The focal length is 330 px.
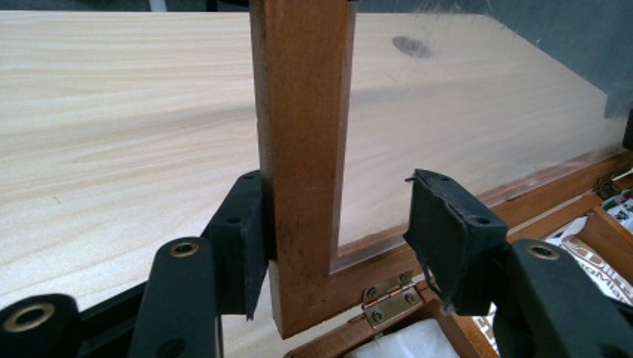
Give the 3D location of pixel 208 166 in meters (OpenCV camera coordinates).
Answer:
(-0.068, -0.008, 0.204)

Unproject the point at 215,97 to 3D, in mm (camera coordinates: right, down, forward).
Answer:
(-77, -63, 248)

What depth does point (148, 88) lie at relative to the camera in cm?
23.7

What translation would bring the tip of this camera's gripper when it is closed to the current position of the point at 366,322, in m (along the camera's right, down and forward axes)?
(0.008, 0.043, 0.001)

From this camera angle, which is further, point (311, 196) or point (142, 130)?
point (142, 130)

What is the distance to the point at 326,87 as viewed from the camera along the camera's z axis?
0.230 ft

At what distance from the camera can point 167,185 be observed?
188 millimetres

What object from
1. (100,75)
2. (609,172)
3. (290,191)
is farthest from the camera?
(100,75)

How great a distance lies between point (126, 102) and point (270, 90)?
202 millimetres

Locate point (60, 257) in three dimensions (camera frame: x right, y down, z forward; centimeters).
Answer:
(-12.0, 3.7, 15.0)

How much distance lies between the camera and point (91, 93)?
221 millimetres

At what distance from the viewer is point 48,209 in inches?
6.43

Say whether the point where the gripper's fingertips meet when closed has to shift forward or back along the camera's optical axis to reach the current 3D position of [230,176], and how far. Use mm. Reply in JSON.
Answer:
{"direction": "forward", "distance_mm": 89}

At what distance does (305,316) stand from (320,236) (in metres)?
0.027

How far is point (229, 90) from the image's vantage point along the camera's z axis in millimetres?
257

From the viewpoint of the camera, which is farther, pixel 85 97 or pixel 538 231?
pixel 85 97

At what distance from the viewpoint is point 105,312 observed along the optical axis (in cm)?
6.2

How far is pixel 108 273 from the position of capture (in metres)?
0.151

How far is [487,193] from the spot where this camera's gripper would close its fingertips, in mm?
85

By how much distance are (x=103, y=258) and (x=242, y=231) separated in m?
0.124

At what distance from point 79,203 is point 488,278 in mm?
190

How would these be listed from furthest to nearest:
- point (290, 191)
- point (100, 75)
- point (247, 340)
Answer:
point (100, 75) → point (247, 340) → point (290, 191)

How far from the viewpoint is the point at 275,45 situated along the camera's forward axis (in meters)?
0.063

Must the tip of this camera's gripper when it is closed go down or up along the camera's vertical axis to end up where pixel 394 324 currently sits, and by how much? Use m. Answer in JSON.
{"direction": "down", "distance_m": 0.049}

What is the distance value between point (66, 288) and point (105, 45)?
0.665ft

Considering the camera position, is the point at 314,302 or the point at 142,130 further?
the point at 142,130

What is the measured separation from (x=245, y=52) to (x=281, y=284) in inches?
10.25
